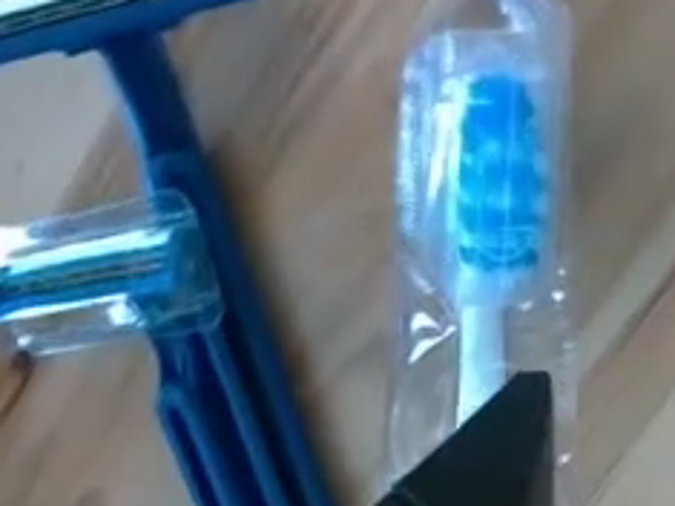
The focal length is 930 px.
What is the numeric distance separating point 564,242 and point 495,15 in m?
0.04

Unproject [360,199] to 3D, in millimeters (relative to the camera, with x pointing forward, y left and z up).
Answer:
(153, -4, 9)

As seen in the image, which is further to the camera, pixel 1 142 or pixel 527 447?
pixel 1 142

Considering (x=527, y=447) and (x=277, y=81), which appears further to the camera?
(x=277, y=81)

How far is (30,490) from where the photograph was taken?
18.3cm

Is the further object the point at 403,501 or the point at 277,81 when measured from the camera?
the point at 277,81

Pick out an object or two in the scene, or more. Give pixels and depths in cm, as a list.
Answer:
- blue razor [170, 240]: 14.7 cm
- wrapped toothbrush [486, 228]: 13.0 cm

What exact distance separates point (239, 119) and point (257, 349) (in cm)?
3.7

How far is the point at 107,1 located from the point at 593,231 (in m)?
0.08

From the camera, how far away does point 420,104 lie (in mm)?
140

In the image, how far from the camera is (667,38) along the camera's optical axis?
0.14 m

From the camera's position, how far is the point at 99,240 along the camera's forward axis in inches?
5.97

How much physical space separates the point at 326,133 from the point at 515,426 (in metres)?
0.08

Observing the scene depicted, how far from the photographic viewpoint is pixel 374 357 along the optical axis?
0.16 m

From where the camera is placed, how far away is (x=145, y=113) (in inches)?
5.91

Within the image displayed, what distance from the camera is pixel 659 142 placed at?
14.0cm

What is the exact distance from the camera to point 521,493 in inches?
2.89

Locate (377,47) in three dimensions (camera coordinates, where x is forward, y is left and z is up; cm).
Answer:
(14.6, -0.7, 3.2)
